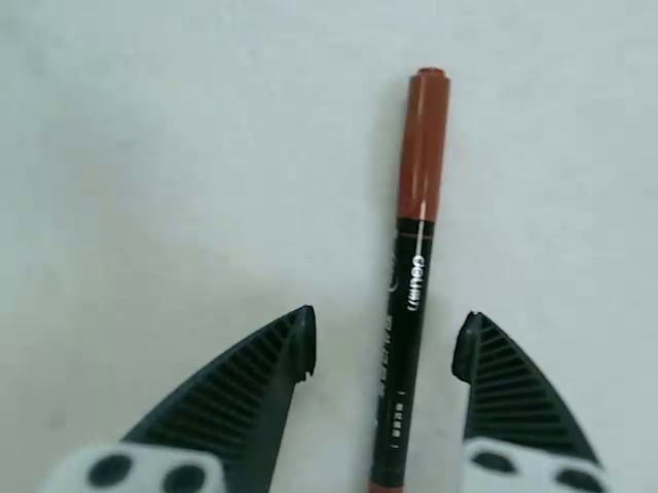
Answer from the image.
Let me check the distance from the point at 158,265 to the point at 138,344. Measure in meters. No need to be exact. distance from the point at 158,265 to the point at 138,344 is roughly 0.03 meters
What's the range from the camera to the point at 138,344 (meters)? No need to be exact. The point at 138,344 is at a depth of 0.18 meters.
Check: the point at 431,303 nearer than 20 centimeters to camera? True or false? True.
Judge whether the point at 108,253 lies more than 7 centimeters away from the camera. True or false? True.
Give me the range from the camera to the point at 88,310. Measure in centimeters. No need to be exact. The distance between the lens and the point at 88,310 is 18 centimeters.
